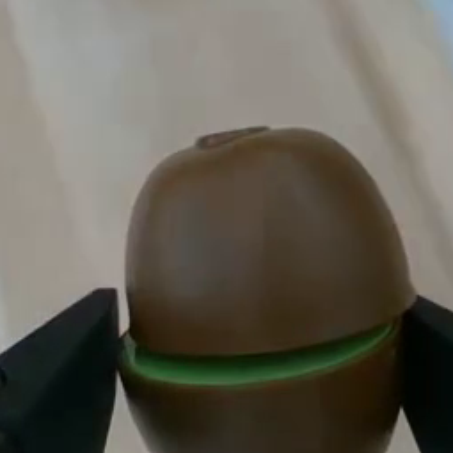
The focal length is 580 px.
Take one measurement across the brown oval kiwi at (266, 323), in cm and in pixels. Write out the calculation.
Real size ≈ 4.6 cm
Edges: (130, 318), (399, 328)
Size in the image = √((399 − 130)² + (328 − 318)²) = 269 px
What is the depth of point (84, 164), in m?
0.268
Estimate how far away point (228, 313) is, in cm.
9.0
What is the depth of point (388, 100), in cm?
23.6
